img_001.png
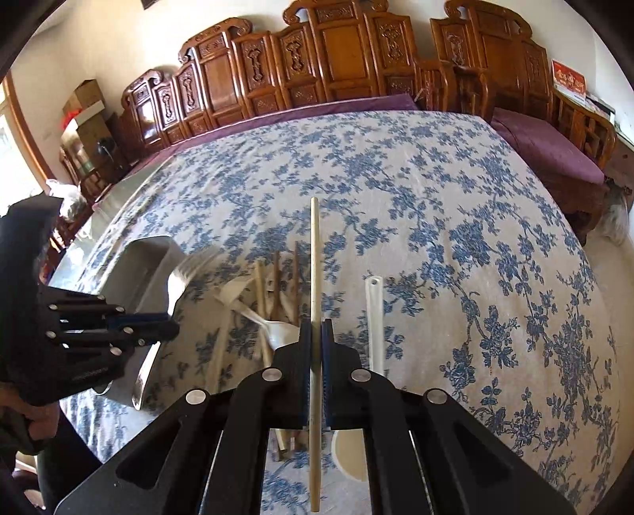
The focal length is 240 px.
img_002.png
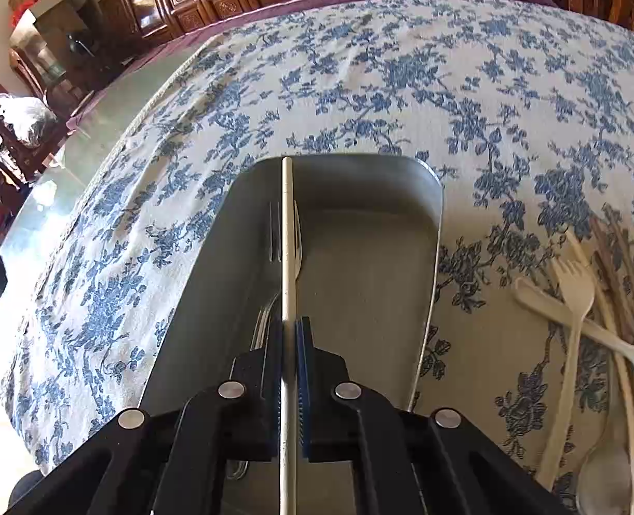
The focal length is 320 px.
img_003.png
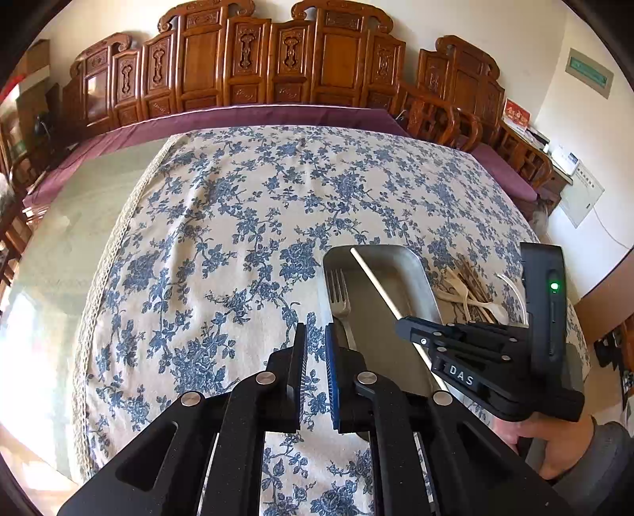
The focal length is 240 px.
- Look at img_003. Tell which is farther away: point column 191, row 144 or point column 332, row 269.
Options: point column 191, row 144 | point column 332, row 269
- point column 191, row 144
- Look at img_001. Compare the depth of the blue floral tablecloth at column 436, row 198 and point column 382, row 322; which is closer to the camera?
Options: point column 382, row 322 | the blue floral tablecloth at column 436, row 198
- point column 382, row 322
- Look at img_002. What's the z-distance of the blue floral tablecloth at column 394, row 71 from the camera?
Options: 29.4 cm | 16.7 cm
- 29.4 cm
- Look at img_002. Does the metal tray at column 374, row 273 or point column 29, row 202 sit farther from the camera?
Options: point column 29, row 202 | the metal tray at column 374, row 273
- point column 29, row 202
